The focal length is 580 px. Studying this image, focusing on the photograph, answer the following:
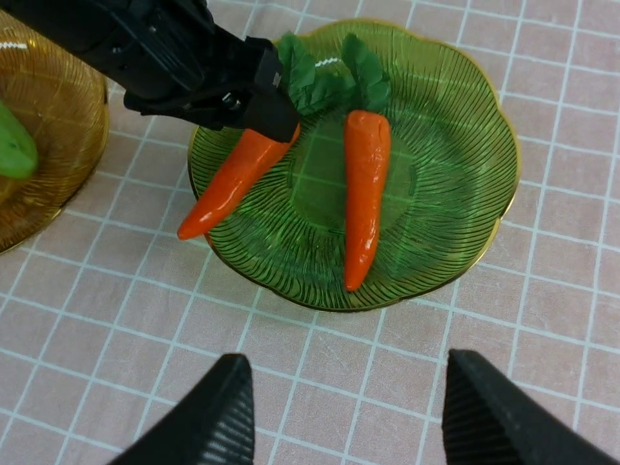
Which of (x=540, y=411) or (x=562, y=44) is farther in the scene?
(x=562, y=44)

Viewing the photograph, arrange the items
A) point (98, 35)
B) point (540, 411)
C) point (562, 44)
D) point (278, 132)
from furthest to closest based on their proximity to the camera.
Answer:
1. point (562, 44)
2. point (278, 132)
3. point (98, 35)
4. point (540, 411)

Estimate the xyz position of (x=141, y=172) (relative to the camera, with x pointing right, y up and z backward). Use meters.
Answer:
(-0.143, 0.051, -0.505)

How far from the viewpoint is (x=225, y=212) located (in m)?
0.425

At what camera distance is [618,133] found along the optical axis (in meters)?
0.475

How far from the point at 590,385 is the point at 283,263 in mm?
237

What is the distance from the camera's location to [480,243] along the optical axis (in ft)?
1.377

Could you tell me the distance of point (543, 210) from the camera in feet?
1.494

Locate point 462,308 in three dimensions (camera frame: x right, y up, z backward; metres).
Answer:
(0.112, -0.056, -0.429)

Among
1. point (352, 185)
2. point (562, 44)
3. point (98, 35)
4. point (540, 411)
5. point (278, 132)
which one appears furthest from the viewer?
point (562, 44)

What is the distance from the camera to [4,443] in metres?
0.426

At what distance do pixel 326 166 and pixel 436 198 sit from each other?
0.309 feet

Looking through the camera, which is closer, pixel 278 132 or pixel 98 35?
pixel 98 35

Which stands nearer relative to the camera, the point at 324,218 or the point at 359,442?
the point at 359,442

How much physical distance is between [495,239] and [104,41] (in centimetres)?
30.7

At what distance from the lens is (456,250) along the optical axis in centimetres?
43.6

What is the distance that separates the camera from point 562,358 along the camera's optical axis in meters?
0.410

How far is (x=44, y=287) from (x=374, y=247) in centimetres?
26.3

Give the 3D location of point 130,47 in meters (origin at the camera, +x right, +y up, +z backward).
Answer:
(-0.087, 0.090, -0.291)

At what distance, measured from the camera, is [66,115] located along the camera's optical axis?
0.530m

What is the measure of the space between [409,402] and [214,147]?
0.800 ft

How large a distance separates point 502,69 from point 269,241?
0.830 ft

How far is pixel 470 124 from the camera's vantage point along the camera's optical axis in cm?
47.0
